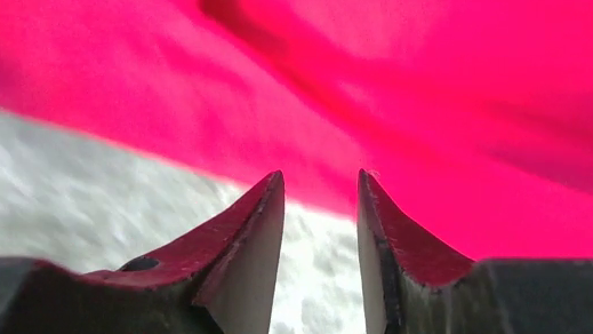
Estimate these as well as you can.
* **lateral correction for the red fabric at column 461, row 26:** right
